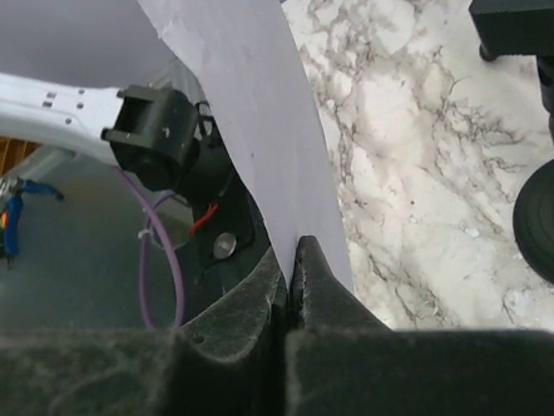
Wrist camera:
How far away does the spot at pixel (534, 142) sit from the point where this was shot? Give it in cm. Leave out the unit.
38.7
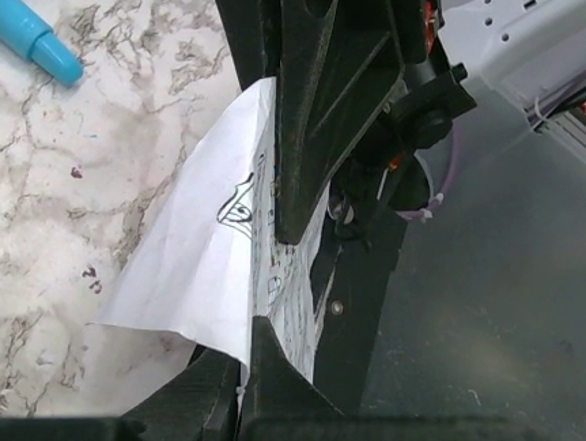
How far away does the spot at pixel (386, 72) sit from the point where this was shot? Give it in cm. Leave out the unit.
20.5
